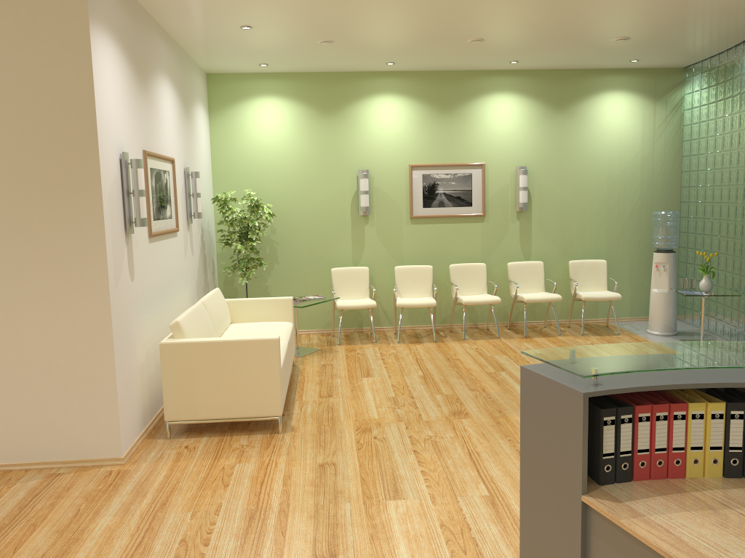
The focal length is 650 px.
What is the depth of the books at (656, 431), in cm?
243.8
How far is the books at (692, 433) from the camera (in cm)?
244.1
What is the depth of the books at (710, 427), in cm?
243.8
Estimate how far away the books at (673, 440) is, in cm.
244.2
